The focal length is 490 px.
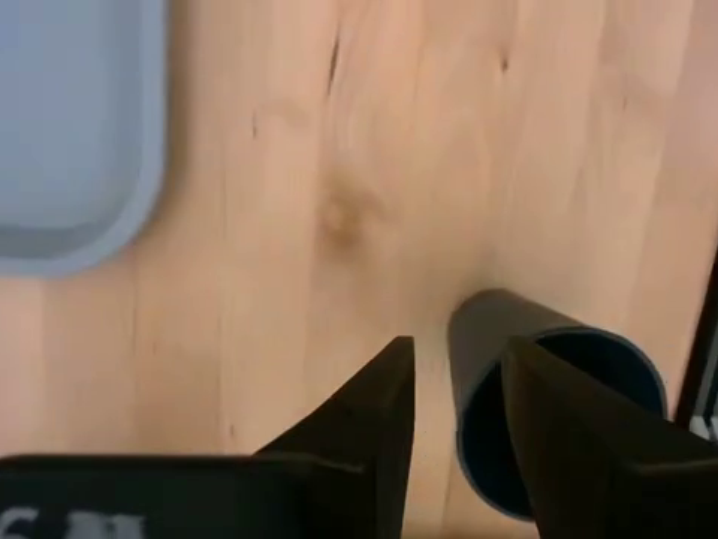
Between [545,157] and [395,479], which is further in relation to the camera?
[545,157]

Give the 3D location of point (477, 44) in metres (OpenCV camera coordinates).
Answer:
(0.063, -0.119, 0.250)

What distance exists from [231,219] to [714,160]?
28.1 centimetres

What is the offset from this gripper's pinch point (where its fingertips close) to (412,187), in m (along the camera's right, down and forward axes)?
(0.008, -0.064, 0.153)

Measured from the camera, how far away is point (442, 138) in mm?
257

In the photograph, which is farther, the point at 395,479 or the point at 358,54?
the point at 358,54

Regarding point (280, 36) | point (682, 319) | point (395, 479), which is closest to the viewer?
point (395, 479)

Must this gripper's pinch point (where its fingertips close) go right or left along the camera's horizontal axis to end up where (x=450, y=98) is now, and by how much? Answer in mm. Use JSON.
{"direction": "right", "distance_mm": 28}

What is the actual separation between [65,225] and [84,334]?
0.06 m

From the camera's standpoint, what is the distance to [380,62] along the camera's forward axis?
24.8cm

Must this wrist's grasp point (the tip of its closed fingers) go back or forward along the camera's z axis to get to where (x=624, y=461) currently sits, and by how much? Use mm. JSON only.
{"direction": "back", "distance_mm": 55}

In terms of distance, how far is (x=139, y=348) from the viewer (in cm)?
26.6

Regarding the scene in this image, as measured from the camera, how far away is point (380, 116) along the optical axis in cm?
25.3

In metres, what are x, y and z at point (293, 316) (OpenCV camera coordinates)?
(-0.035, 0.026, 0.269)

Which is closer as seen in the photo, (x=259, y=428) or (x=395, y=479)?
(x=395, y=479)

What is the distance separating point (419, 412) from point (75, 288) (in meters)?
0.20

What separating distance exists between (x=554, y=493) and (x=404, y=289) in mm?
206

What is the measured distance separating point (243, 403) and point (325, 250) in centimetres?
9.7

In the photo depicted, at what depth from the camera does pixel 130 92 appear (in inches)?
9.52

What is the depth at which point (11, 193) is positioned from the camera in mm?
247

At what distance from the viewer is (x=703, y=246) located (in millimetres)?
277

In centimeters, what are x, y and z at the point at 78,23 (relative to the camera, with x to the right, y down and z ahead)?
(-12.9, -11.4, 23.7)

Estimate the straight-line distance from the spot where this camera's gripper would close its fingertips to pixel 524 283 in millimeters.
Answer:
184

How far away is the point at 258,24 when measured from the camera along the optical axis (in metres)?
0.24

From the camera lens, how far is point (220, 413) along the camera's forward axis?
276 mm

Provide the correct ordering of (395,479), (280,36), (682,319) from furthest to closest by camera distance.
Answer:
(682,319) → (280,36) → (395,479)

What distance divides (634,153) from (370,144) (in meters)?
0.15
